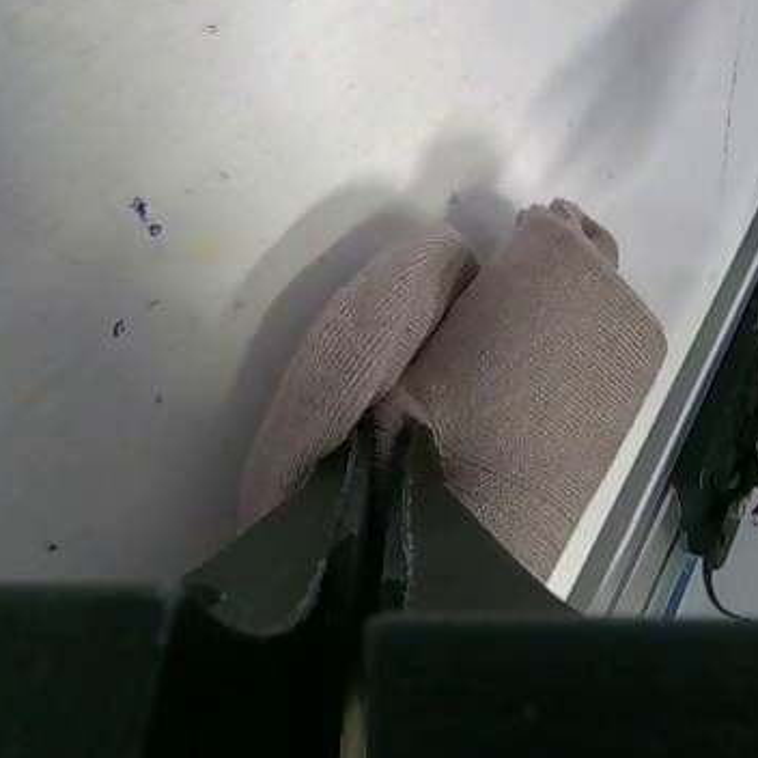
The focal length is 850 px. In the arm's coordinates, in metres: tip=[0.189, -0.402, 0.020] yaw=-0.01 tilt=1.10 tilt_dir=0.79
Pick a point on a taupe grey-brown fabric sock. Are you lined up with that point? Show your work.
Taupe grey-brown fabric sock: pixel (367, 334)
Where the gripper would land if lowered straight down: (332, 425)
Offset right in the picture ~ -0.009 m (as if seen from straight overhead; perspective puts the point's pixel right of the landing spot)
Offset up in the picture ~ 0.021 m
Picture right, in the arm's axes = (cos(yaw), sin(yaw)) = (cos(-0.01), sin(-0.01)) = (1.000, -0.010)
Picture up, in the arm's axes = (-sin(yaw), cos(yaw)) = (0.010, 1.000)
Move = offset right * picture right + offset up * picture up = -0.009 * (1.000, -0.010) + 0.021 * (0.010, 1.000) = (-0.009, 0.021) m
Target = tip + move = (0.189, -0.402) + (-0.009, 0.021) = (0.180, -0.381) m
Distance to move = sqrt((-0.009)**2 + 0.021**2) = 0.023 m
Lined up (within 0.02 m)? 0.023 >= 0.02, so no
